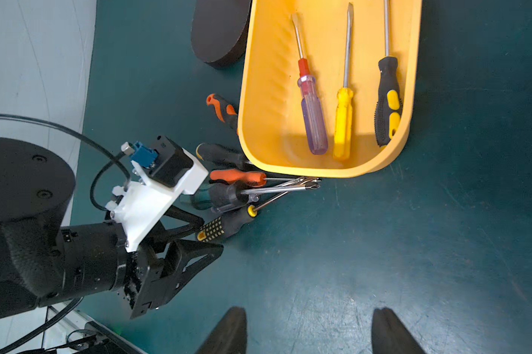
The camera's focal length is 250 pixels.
1. With fingertips that can travel 0.1 meters in a straight line, would the gripper manage to reach the black-handled screwdriver near column 387, row 118?
A) No
B) Yes
A
2. Is the claw left of the yellow-handled screwdriver near column 344, row 110?
A) Yes
B) No
A
